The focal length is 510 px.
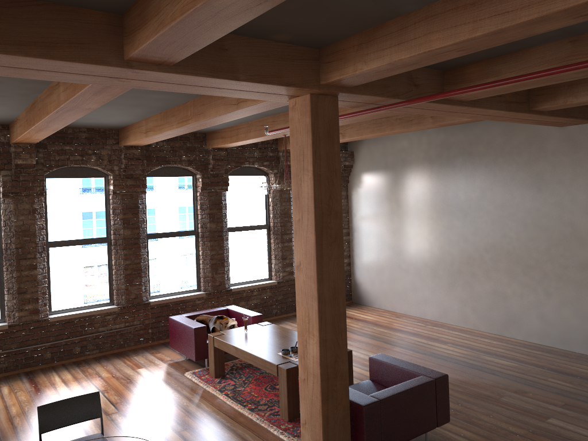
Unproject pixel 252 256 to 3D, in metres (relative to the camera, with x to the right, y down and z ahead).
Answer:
(-0.77, 1.11, 9.37)

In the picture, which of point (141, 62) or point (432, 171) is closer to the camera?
point (141, 62)

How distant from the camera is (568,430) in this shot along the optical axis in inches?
187

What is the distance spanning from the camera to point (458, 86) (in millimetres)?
4553

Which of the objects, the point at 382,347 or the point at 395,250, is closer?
the point at 382,347

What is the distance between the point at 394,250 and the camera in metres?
9.56

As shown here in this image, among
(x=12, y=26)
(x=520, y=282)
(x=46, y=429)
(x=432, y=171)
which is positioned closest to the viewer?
(x=12, y=26)

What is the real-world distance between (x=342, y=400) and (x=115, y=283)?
488 centimetres

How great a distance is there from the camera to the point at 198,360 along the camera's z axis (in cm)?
671

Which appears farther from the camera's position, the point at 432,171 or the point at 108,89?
the point at 432,171

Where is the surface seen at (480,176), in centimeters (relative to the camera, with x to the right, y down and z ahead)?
(295, -32, 803)

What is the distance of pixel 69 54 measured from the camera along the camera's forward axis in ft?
9.15

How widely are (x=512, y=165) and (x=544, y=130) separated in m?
0.68

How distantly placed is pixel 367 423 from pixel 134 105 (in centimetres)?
414

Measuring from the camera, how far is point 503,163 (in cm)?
771

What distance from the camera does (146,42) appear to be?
2657mm

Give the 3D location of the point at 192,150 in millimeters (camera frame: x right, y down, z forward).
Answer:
(-1689, -771, 8479)

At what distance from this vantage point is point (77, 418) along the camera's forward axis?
345 cm

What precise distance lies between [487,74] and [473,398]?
349 centimetres

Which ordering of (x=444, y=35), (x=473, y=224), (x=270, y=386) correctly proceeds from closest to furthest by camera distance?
(x=444, y=35)
(x=270, y=386)
(x=473, y=224)

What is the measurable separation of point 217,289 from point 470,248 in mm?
4267

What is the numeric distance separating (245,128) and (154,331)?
353 centimetres

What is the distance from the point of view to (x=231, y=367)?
22.3ft
